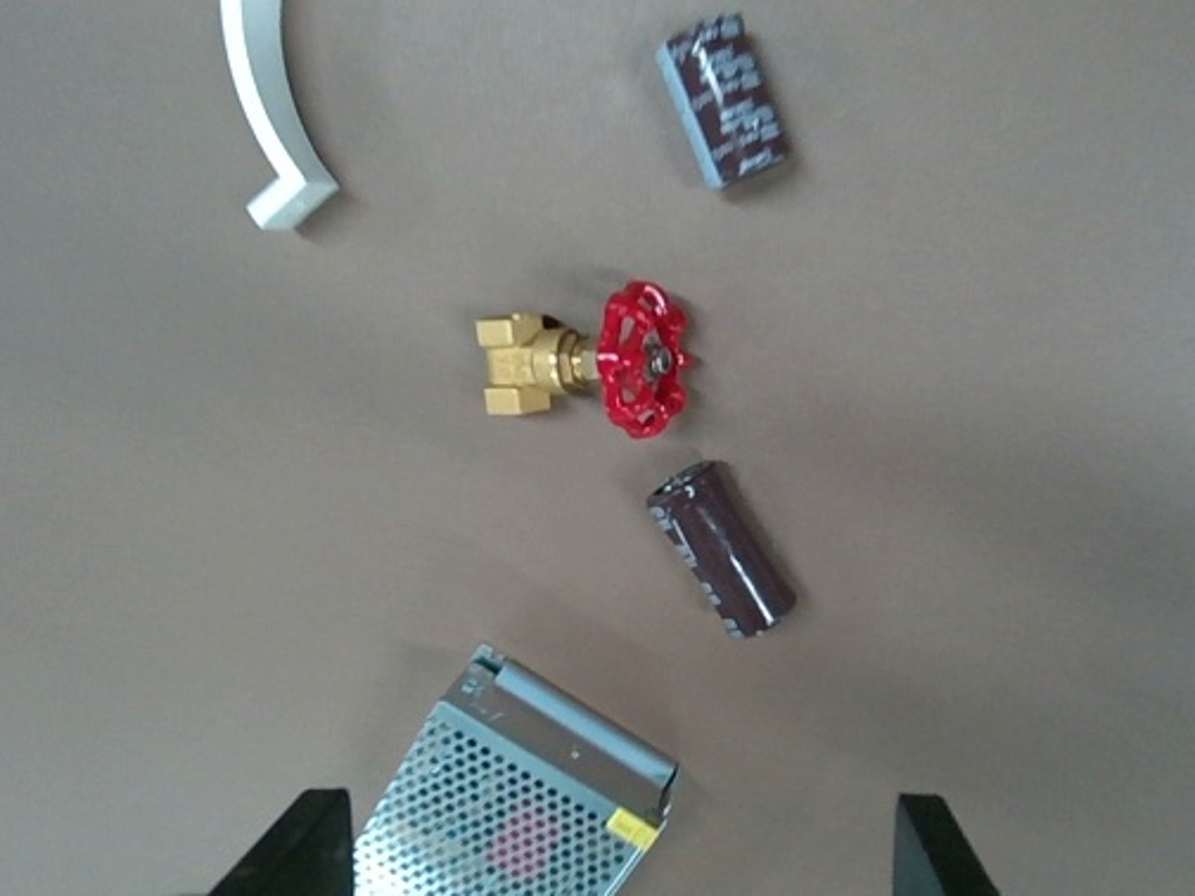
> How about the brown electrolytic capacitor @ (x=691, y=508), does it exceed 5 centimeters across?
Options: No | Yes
No
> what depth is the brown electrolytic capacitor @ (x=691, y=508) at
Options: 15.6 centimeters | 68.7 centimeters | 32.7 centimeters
32.7 centimeters
